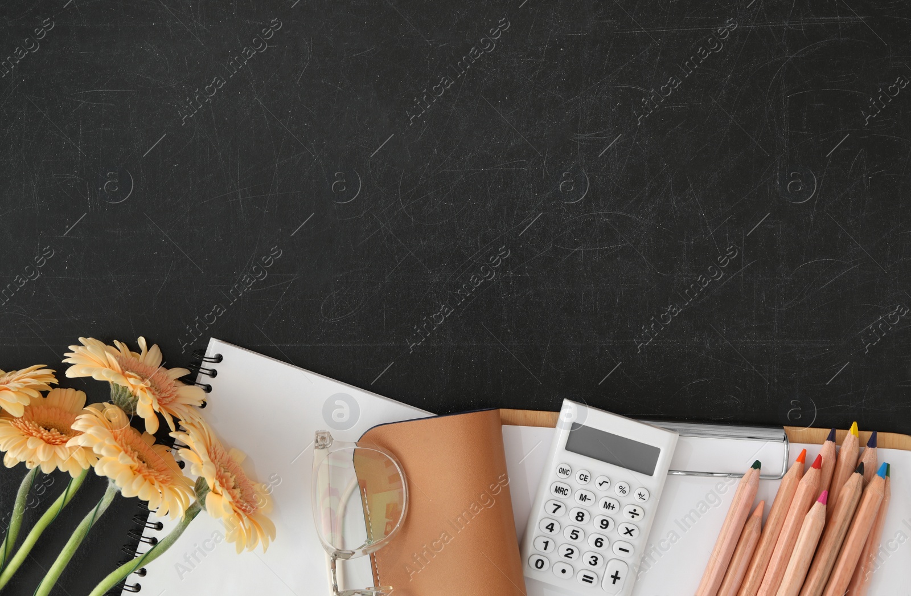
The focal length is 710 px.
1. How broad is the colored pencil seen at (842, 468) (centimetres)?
0.8 cm
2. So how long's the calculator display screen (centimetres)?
4.4 cm
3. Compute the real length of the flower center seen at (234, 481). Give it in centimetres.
3.4 cm
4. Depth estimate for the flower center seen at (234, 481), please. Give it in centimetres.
32.4 cm
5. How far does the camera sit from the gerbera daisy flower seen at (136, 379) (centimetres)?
31.7 cm
